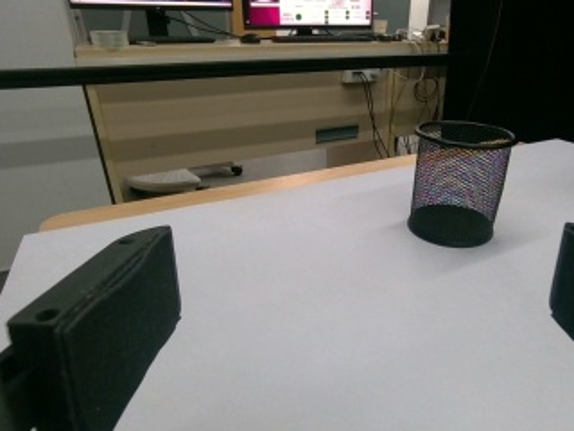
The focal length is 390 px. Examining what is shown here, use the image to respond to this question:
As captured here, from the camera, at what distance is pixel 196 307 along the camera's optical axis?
0.289 m

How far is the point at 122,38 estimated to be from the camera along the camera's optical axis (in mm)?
1267

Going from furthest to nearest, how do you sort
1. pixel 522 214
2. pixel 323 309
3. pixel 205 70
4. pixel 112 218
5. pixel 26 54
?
pixel 26 54 > pixel 205 70 > pixel 112 218 > pixel 522 214 > pixel 323 309

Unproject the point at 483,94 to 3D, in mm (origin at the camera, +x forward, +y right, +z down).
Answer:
(1412, 747, -461)

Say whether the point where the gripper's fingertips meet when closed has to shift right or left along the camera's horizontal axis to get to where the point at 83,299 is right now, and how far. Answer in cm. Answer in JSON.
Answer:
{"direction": "left", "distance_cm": 5.2}

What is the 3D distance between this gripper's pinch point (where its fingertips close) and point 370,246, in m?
0.252

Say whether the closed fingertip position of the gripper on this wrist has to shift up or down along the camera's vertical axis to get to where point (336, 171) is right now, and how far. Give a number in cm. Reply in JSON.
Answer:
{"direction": "up", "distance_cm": 7.5}

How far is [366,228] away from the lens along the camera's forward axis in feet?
1.274

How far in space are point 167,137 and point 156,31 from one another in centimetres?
58.4

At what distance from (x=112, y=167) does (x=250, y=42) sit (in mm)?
697

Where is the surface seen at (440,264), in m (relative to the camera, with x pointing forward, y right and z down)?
(0.322, 0.131, 0.042)

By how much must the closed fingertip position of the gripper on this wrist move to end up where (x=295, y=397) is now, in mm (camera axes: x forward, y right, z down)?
(101, -16, 92)

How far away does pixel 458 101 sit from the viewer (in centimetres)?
147.2

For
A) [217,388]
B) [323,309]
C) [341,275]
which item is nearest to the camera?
[217,388]

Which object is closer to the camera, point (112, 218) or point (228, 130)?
point (112, 218)

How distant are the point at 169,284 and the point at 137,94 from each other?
4.588 feet

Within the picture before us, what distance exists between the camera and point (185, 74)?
1.070m

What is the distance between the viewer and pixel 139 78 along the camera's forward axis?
1.029m

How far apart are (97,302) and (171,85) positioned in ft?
4.670

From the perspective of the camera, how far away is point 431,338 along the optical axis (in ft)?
0.807

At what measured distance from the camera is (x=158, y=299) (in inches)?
3.33

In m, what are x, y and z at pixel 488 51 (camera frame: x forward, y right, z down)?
(1.355, 0.738, -0.602)

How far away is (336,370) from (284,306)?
0.070m

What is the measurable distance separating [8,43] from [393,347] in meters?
1.350

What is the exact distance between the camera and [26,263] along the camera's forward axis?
0.357m

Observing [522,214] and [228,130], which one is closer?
[522,214]
